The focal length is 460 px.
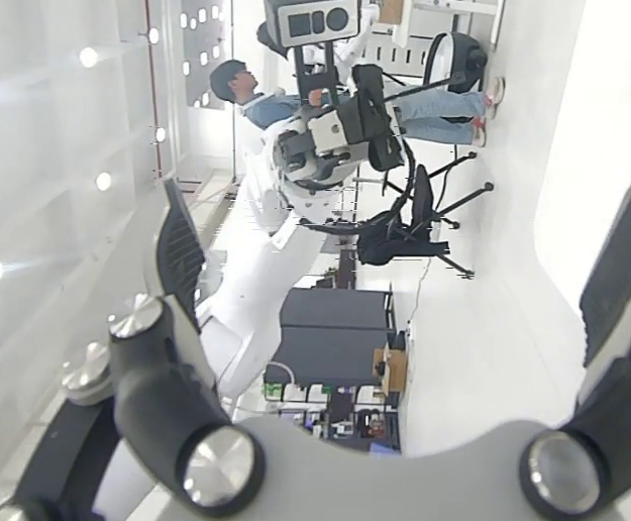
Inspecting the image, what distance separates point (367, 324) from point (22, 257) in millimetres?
3287

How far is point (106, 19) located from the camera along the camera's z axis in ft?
16.847

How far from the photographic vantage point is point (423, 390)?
3992mm

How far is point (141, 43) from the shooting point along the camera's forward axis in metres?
5.885

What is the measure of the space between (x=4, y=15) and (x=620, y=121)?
5.158m

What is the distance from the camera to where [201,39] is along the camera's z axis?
6454 mm

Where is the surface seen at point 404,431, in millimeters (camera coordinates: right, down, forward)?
(899, 1542, 4672)

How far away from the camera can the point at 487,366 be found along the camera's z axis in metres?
2.537

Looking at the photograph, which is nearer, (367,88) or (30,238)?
(367,88)

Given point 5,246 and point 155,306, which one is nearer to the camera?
point 155,306

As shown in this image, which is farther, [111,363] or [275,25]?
[275,25]

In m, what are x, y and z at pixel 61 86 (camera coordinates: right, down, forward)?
(-2.532, -1.816, 4.785)

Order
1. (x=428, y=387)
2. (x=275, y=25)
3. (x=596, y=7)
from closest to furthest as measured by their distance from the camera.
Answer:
(x=275, y=25) < (x=596, y=7) < (x=428, y=387)

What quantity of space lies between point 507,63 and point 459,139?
1.788 feet

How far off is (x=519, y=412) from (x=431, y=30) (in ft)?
8.363

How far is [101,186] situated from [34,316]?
1464 millimetres

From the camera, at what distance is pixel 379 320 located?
4.380 m

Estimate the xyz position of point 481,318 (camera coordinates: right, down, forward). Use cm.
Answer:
(97.7, 32.1, 263.5)

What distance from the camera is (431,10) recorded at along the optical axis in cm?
288.9

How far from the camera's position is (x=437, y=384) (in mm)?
3576

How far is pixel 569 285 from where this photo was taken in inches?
18.21

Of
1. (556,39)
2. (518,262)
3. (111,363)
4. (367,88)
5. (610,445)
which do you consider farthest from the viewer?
(518,262)

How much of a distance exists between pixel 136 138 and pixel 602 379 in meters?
6.725
